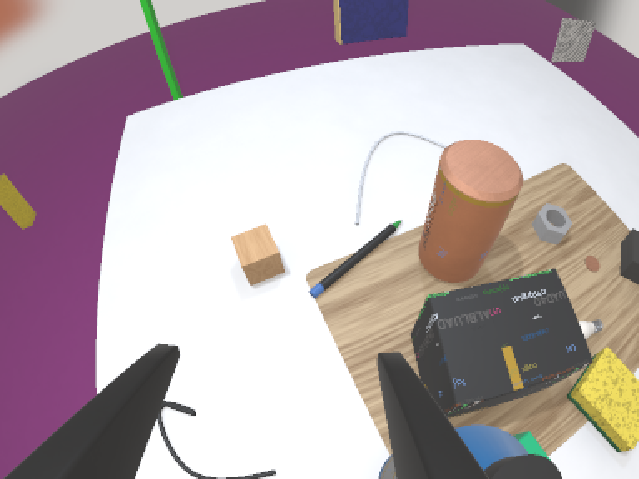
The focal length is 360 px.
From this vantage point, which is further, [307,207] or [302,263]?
[307,207]

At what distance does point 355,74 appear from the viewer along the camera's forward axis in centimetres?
55.6

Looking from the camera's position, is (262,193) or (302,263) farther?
(262,193)

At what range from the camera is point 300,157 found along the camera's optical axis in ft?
1.432

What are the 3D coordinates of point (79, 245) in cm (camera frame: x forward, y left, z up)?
(157.2, 125.4, -4.3)

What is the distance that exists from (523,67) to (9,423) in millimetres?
2170

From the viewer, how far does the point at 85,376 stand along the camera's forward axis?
3.826ft

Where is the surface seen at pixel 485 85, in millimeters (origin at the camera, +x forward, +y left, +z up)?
(523, -283, 258)

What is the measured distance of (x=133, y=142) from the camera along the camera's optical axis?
1.619 feet

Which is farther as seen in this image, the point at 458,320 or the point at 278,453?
the point at 278,453

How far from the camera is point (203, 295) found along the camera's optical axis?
331mm

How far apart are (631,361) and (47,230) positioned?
2.365 metres

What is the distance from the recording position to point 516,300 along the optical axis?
0.729ft

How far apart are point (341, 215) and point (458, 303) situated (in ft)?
0.591

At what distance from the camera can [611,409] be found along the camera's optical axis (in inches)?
8.07

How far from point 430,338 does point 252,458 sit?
165 millimetres

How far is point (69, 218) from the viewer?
1694mm

